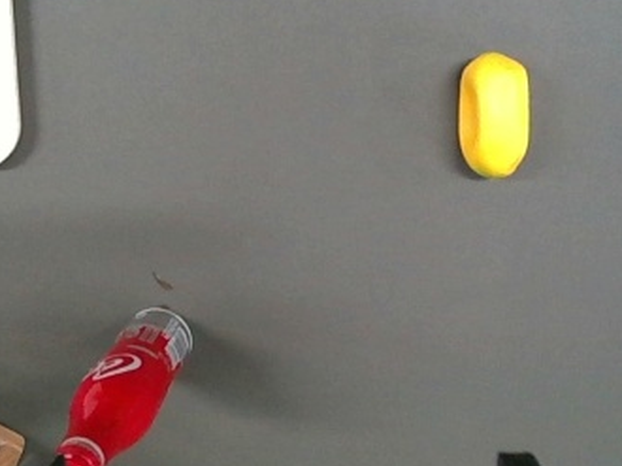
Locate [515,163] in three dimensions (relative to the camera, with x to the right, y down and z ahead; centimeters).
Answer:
(13.5, -4.6, 47.9)

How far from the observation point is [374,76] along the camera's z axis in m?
0.502

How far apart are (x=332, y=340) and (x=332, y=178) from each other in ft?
0.416

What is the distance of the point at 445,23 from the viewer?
0.490 metres

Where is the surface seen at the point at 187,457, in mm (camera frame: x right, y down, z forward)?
(-100, 183, 595)

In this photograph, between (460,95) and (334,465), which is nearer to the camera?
(460,95)

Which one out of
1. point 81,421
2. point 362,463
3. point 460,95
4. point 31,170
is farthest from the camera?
point 362,463

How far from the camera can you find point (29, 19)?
50.2 centimetres

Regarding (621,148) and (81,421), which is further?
(621,148)

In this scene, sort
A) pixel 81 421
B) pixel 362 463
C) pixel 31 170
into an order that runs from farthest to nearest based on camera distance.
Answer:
1. pixel 362 463
2. pixel 31 170
3. pixel 81 421

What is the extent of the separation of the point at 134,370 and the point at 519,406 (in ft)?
0.976

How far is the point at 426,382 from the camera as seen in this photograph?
0.566m

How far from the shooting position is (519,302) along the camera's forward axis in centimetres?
54.4

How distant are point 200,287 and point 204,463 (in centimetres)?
15.2

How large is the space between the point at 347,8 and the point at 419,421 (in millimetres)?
319

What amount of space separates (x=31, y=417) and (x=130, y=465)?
8.9cm

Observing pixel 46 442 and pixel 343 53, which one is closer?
pixel 343 53

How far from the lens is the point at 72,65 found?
50.9 centimetres

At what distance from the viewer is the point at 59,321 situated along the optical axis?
56.6cm

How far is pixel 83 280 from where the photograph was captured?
1.822ft

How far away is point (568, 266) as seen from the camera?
0.535 metres

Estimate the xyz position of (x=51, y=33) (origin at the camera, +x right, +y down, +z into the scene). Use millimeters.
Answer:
(-181, -139, 504)

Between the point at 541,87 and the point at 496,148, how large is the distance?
2.63 inches
